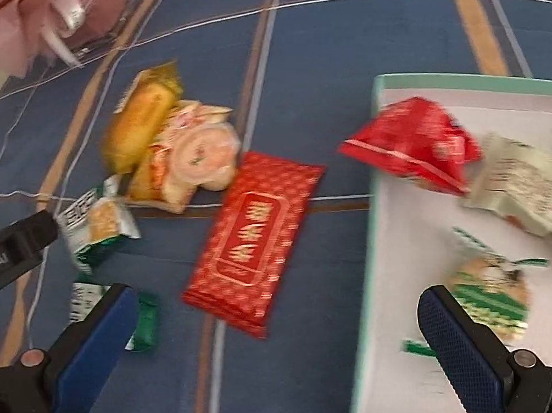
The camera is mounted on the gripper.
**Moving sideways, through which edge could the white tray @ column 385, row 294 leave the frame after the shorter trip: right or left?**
right

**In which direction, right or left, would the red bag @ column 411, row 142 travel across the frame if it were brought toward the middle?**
left

